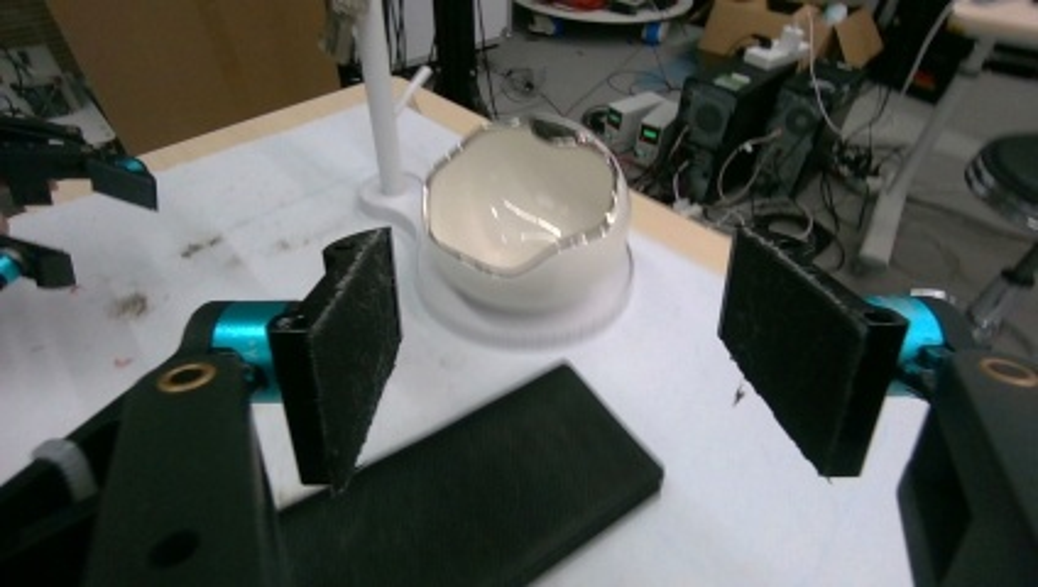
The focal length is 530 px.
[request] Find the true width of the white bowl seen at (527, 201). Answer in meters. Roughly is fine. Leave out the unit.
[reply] 0.13
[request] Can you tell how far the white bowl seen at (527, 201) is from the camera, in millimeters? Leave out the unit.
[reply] 395
